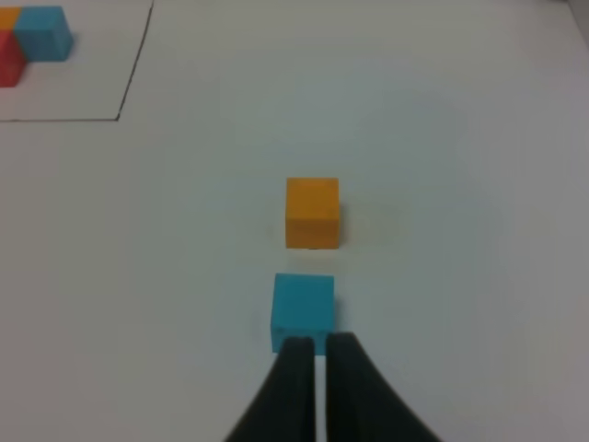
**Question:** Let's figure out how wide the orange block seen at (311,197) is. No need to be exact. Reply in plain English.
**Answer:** It's about 39 mm across.

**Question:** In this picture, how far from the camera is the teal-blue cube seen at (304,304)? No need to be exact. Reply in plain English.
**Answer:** Around 371 mm.

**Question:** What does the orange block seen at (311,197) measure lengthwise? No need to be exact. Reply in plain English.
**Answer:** Roughly 55 mm at its longest.

